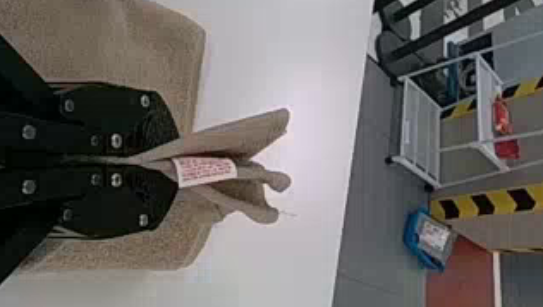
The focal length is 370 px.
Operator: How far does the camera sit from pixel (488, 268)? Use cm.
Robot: 242 cm
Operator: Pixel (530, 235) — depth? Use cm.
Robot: 200 cm
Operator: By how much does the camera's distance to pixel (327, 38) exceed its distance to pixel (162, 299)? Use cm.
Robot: 21 cm
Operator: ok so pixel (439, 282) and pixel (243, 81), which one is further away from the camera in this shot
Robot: Pixel (439, 282)
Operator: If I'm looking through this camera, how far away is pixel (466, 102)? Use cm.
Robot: 217 cm
